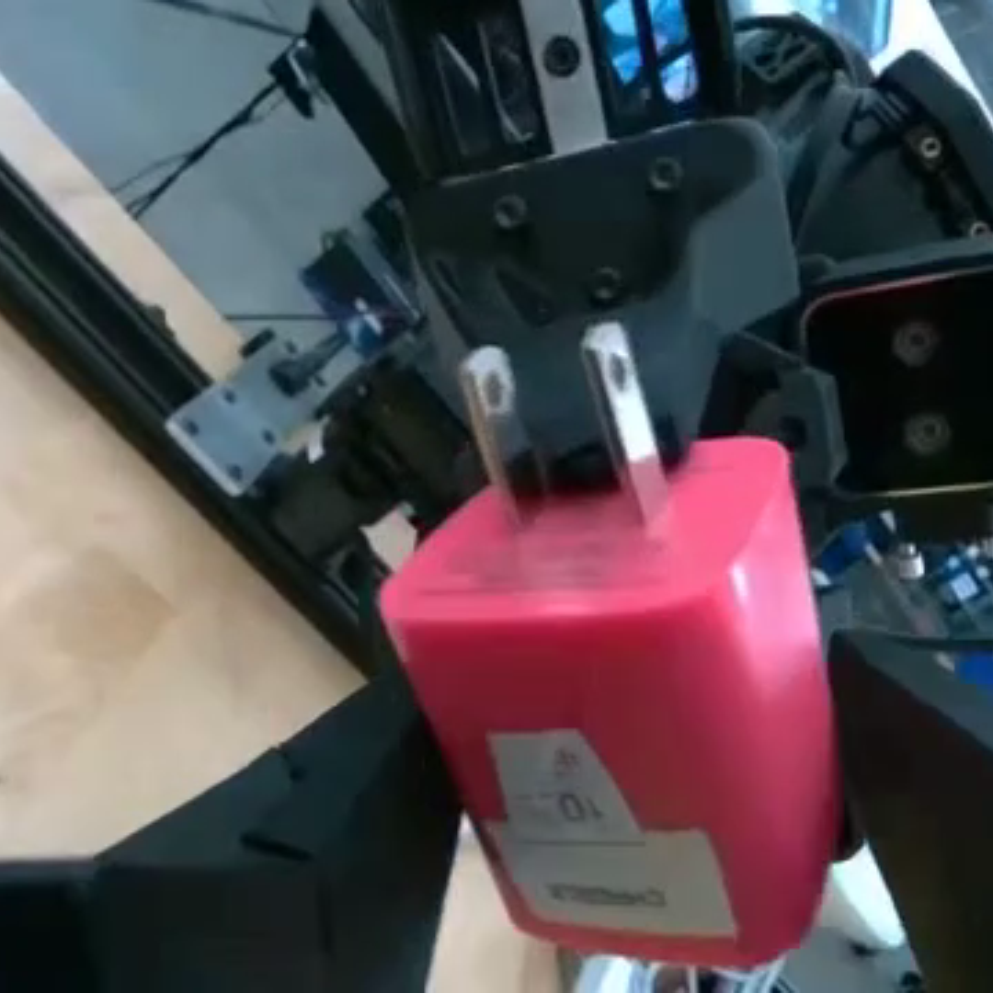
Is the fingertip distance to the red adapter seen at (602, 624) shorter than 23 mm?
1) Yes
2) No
2
